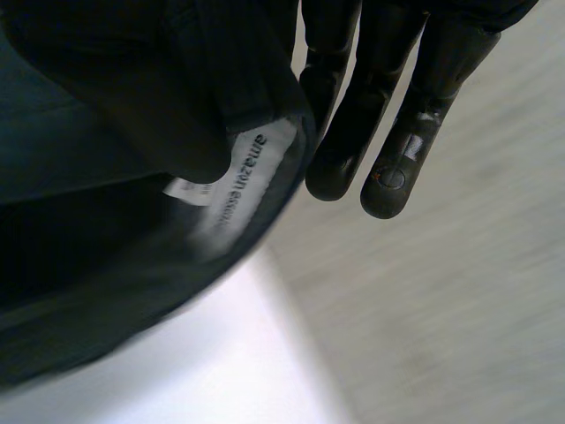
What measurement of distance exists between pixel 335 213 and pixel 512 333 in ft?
0.990

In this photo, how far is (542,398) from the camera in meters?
0.456

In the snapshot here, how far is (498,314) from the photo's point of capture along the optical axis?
0.481 metres

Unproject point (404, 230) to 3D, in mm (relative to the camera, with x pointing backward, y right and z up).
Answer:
(-538, 194, -34)

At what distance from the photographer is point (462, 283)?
0.502m

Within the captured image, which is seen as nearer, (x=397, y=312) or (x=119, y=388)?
(x=119, y=388)

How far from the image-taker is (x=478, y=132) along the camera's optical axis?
1.658 feet

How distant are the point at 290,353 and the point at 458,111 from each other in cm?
45.7

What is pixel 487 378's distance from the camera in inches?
18.96

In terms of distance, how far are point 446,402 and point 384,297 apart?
16.8 cm

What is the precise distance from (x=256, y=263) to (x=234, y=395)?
25.5cm

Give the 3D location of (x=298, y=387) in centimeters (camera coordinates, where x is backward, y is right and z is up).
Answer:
(-52.7, 3.0, -27.1)

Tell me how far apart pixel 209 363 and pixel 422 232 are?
0.354m

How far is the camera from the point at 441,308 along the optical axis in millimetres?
511

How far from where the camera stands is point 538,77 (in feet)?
1.575

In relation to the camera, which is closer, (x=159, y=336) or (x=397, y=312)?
(x=159, y=336)

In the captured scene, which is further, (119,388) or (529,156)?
(529,156)

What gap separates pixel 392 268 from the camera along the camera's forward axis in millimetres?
543

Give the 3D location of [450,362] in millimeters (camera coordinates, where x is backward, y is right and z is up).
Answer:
(-502, 249, -223)

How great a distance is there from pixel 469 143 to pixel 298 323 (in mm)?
394

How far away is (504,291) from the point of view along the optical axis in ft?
1.575
